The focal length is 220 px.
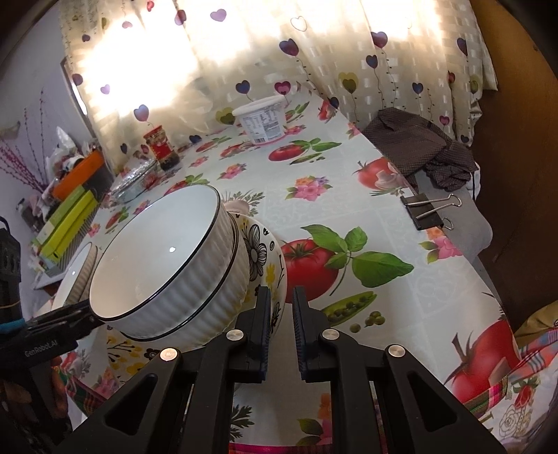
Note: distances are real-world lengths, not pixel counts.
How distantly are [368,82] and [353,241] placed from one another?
2.010 feet

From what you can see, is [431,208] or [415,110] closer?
[431,208]

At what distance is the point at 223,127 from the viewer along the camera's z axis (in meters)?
0.653

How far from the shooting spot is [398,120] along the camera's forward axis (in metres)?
0.536

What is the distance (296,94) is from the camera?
1.854ft

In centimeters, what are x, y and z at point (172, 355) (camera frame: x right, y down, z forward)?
(-3.9, 4.3, 6.3)

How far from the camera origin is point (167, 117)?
57.8 cm

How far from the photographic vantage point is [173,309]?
9.1cm

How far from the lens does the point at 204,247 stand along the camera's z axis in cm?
9.9

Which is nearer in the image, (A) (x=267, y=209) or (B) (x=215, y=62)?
(A) (x=267, y=209)

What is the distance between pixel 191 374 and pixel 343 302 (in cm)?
12.3

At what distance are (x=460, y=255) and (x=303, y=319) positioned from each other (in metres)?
0.149

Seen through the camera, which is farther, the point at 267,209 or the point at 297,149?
the point at 297,149

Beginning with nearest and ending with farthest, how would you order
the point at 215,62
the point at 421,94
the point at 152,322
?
the point at 152,322, the point at 215,62, the point at 421,94

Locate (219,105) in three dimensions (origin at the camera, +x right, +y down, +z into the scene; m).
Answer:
(-0.192, -0.430, 0.589)

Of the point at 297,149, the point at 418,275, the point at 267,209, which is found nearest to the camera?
the point at 418,275

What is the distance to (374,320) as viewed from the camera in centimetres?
13.5

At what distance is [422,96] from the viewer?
20.65 inches

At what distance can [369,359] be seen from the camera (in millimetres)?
66

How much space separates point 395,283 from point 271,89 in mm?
661

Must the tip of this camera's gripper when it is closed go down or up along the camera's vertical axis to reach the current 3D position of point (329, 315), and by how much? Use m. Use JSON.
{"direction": "down", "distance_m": 0.022}

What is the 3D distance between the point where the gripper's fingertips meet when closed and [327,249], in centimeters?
8.2

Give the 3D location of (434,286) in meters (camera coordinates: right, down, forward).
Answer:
(0.121, 0.038, 0.131)

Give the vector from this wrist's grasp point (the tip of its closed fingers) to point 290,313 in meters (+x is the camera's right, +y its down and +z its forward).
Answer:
(0.009, 0.023, 0.032)

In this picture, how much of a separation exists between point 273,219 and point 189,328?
6.62 inches

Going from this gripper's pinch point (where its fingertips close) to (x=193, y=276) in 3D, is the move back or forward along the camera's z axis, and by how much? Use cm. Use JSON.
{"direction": "back", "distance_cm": 3.5}

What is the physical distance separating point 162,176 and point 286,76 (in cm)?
48.4
